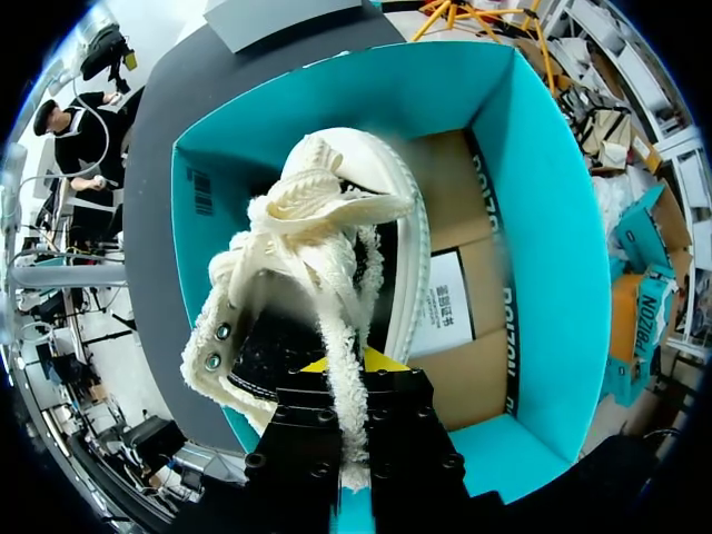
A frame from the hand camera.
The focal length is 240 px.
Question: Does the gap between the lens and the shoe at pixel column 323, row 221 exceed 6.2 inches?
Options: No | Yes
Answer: No

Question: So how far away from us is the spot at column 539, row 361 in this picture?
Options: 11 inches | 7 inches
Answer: 7 inches

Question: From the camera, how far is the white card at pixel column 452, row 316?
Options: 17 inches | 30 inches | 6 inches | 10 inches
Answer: 10 inches

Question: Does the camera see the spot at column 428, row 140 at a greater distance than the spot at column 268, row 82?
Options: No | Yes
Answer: Yes

